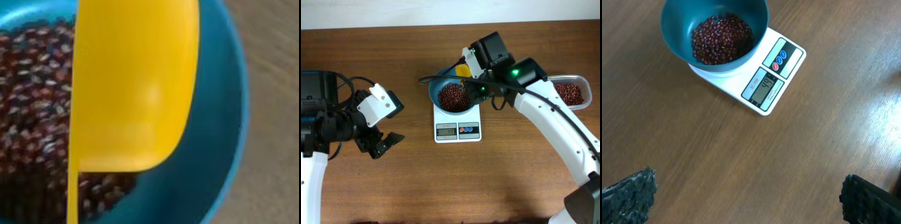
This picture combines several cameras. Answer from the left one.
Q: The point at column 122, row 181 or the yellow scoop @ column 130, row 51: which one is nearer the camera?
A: yellow scoop @ column 130, row 51
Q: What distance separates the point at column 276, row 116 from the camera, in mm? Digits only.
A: 310
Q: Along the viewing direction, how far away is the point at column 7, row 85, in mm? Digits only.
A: 250
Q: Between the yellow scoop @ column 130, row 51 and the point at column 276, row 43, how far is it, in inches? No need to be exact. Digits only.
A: 9
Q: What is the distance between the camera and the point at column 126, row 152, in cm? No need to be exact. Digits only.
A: 12
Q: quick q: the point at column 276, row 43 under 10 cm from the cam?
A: no
